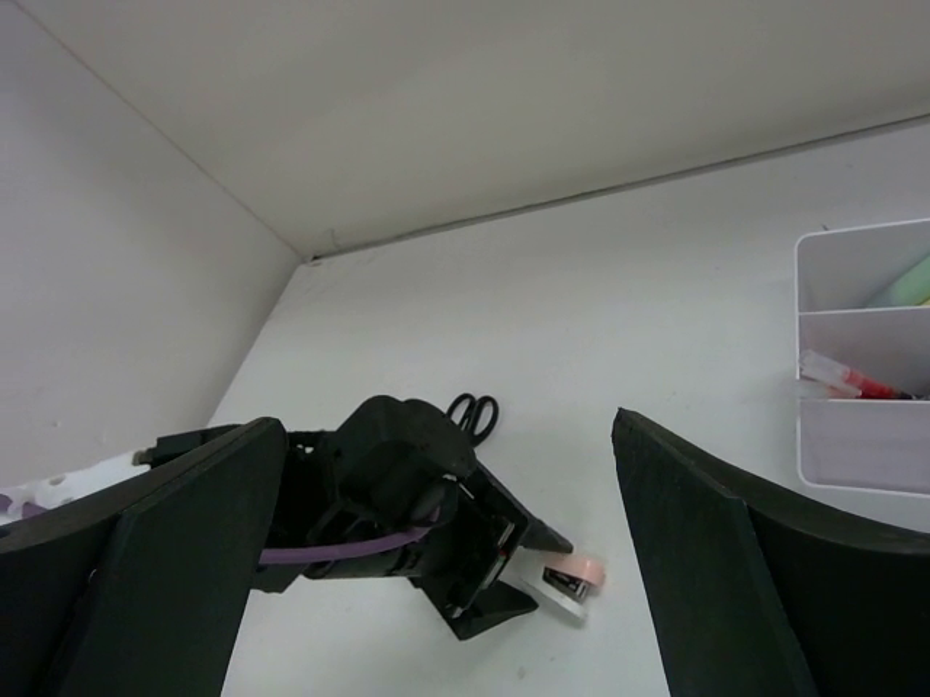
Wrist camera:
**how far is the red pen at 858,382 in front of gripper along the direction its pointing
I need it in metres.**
0.121 m

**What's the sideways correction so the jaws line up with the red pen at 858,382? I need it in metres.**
Right by 0.238 m

